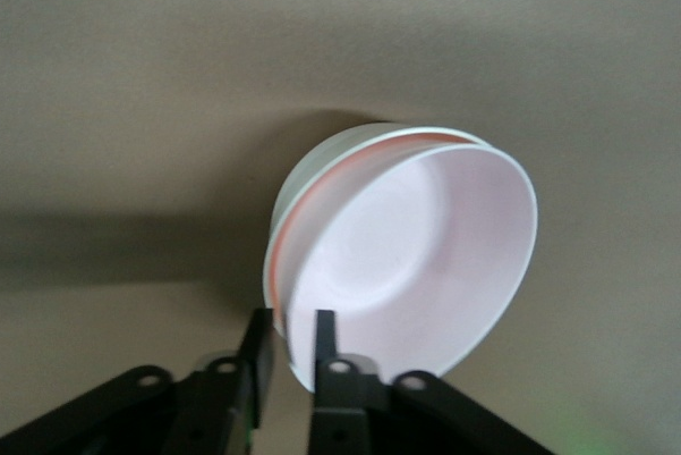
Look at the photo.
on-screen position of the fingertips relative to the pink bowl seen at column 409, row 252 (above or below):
below
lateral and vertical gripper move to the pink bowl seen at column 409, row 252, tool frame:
right by 5.4 centimeters, up by 2.5 centimeters
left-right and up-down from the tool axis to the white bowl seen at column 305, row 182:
right by 0.4 centimeters, up by 6.4 centimeters
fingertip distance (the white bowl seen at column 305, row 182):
6.5 centimeters
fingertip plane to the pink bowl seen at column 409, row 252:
5.8 centimeters
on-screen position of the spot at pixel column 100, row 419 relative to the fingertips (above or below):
below
